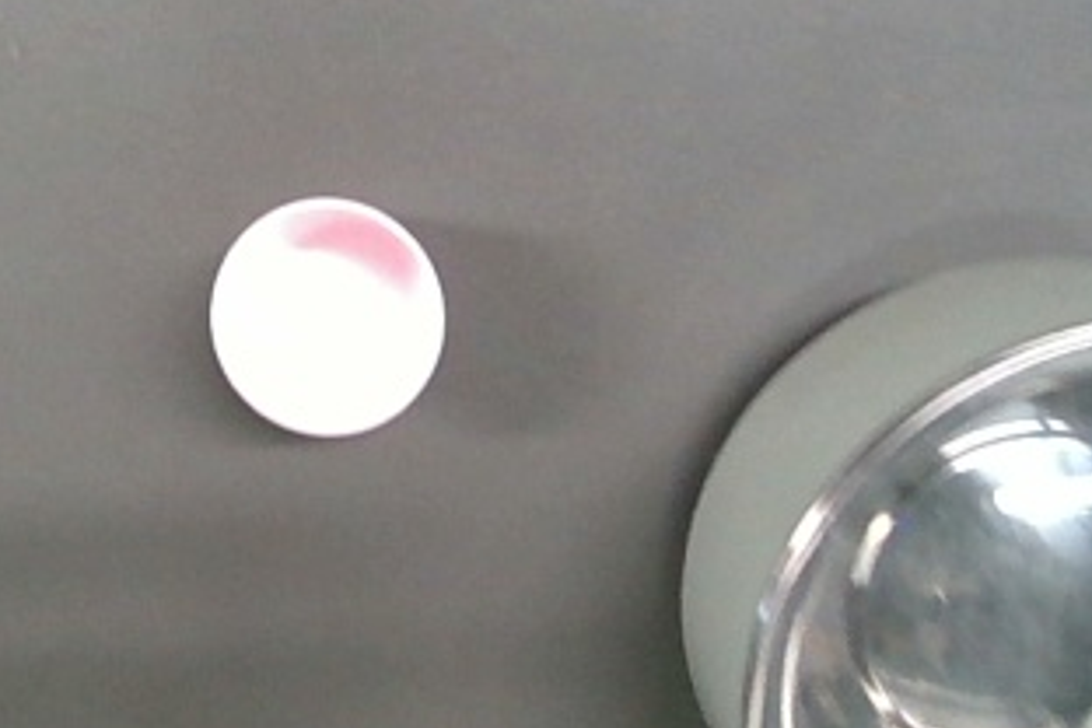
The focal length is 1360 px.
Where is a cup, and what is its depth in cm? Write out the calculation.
Location: (334, 316)
Edge pixels: (242, 233), (410, 401)
Span in pixels = √((410 - 242)² + (401 - 233)²) = 238 px
Physical span ≈ 8.7 cm
Depth = focal length · physical span / span in pixels = 1360 · 8.7 / 238 = 49.7 cm
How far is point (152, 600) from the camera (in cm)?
54.9
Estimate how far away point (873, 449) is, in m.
0.39
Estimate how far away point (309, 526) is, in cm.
53.9
